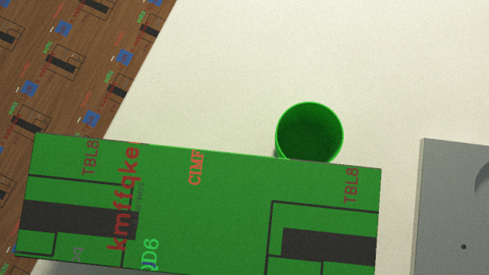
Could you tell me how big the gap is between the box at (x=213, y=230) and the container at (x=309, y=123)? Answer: 6 mm
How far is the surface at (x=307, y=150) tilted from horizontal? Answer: 0 deg
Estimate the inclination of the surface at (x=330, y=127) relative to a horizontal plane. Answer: 87 deg
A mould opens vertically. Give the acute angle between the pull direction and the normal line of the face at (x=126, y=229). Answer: 0 deg
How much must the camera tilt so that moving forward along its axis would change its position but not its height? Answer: 80 deg
